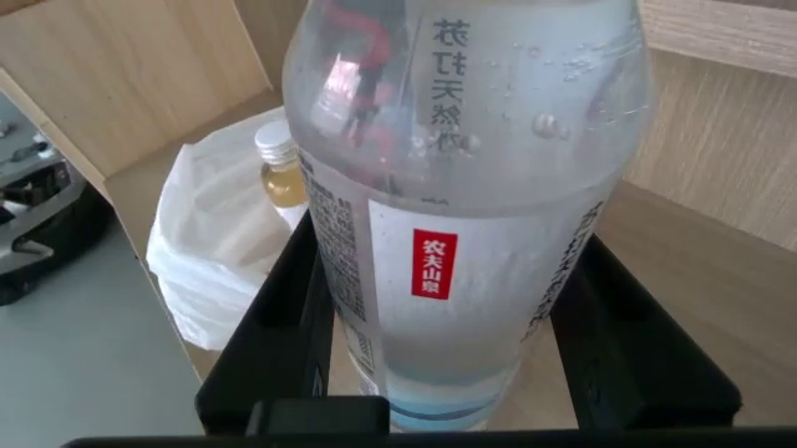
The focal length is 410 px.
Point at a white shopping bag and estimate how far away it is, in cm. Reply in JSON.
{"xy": [206, 268], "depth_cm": 33.1}
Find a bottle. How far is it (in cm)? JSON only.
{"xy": [283, 184], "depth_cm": 35.3}
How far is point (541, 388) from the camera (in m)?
0.350
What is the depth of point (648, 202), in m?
0.465
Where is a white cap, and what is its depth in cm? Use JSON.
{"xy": [272, 137], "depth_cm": 33.4}
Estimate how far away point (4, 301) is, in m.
1.526
